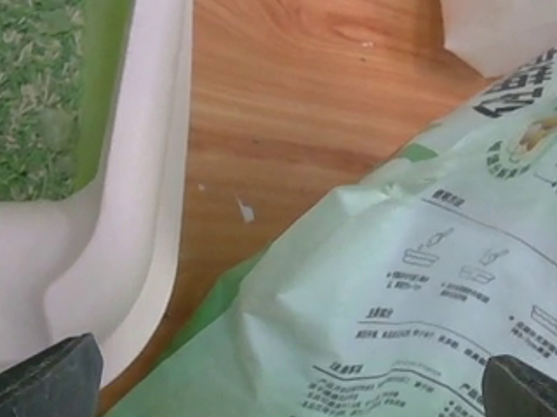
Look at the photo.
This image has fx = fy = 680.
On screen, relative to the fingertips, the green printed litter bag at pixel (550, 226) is higher.
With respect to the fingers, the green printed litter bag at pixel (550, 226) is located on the right.
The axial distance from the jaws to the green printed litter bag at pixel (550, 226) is 10.4 centimetres.
